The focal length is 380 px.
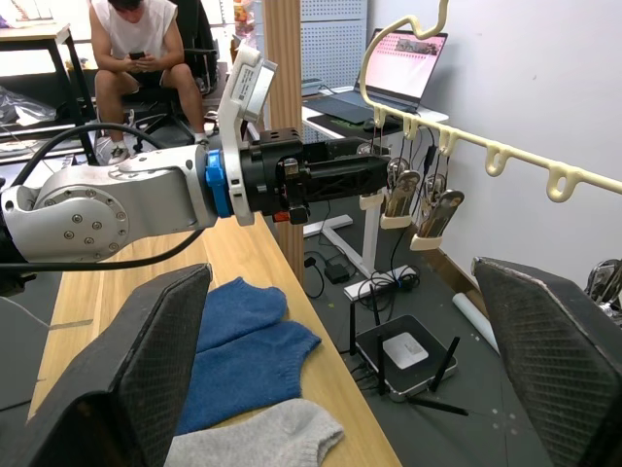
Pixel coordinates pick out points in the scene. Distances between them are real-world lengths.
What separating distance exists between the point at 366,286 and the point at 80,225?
1.169 metres

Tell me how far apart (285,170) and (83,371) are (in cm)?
21.2

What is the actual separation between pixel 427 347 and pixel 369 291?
29.1 cm

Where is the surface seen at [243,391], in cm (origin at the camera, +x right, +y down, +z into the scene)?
(-6.6, 15.3, 36.5)

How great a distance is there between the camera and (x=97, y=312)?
457 mm

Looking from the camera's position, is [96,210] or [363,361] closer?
[96,210]

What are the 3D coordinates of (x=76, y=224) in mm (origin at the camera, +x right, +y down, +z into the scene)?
(-151, -5, 240)

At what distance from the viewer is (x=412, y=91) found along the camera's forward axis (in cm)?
125.0

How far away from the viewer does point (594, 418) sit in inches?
2.46

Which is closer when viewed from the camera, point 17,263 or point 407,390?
point 17,263

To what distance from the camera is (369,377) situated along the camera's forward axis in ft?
3.429

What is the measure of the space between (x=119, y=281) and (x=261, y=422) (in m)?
0.291

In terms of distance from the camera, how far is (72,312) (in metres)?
0.453

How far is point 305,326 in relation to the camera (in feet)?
1.454

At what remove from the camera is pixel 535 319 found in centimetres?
7.8

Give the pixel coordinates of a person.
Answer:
(137, 38)

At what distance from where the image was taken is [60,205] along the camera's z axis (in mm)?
234

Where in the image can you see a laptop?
[403,58]

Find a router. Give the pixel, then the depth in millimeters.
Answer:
(407,351), 1081 millimeters

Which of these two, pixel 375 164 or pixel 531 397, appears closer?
pixel 531 397
